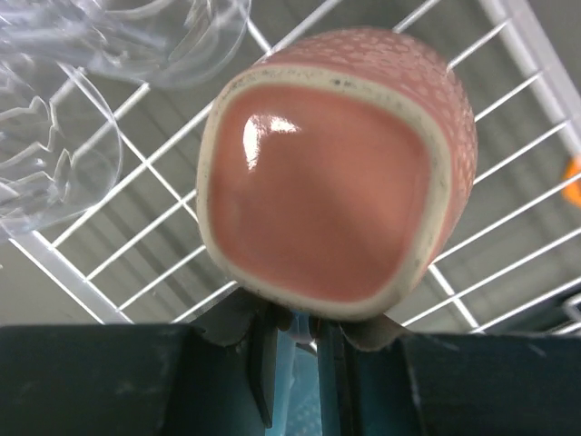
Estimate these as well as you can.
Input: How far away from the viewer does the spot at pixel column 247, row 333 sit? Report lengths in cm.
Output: The depth is 7.2 centimetres.
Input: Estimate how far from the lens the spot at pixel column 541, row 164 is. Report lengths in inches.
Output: It's roughly 7.6 inches from the lens.
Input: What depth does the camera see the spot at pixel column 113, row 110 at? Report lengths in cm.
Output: The spot at pixel column 113, row 110 sits about 21.3 centimetres away.
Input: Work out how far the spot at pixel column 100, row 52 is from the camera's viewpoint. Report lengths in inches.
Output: 4.3 inches, roughly.
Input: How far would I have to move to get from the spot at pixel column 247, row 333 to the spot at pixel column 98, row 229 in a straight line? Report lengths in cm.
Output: 20.9 centimetres
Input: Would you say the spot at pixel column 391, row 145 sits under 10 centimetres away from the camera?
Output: yep
